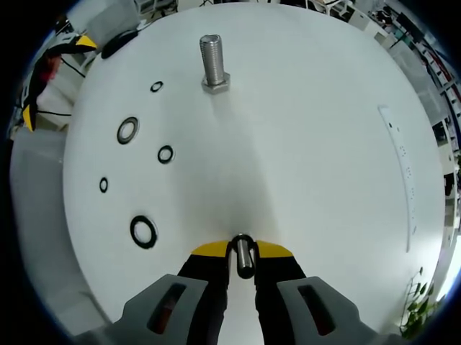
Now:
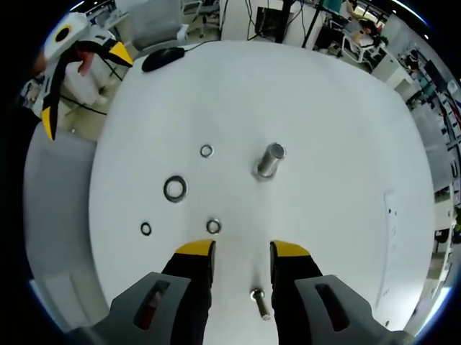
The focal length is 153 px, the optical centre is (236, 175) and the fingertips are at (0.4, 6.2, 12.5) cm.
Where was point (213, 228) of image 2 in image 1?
[165, 156]
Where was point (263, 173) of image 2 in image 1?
[214, 81]
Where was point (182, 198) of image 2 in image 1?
[134, 135]
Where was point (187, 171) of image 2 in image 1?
[139, 110]
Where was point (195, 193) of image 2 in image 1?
[146, 126]
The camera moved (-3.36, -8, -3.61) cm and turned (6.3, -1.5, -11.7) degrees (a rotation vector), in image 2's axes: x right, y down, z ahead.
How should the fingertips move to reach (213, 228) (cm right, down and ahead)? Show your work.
Match in image 1: (165, 156)
Lens distortion: small
Without the rotation = (165, 156) rotated by (-6.3, 1.5, 11.7) degrees = (174, 160)
Disparity in y = 160 - 228 = -68 px
Pixels from centre = 160 - 175 = -15 px
Depth = (focal length * move down - pixels from centre * move ahead) / disparity = (153 * (-8) - (-15) * (-3.61)) / (-68) = (-1224 - 54.15) / (-68) = -1278.15 / (-68) = 18.8 cm
Right of the camera: about -2.9 cm
Down from the camera: about 6.8 cm
From the fingertips = (right, down, depth) - fingertips = (-2.9, 6.8, 18.8) - (0.4, 6.2, 12.5) = (-3.3, 0.6, 6.3) cm
Between the fingers? no
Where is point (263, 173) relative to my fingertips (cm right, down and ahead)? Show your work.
Match in image 1: (214, 81)
Lens distortion: too large to triangulate
Depth: about 18.2 cm
Right of the camera: about 3.4 cm
Down from the camera: about -0.3 cm
From the fingertips = (right, down, depth) - fingertips = (3.4, -0.3, 18.2) - (0.4, 6.2, 12.5) = (3.0, -6.5, 5.7) cm
Between the fingers? no
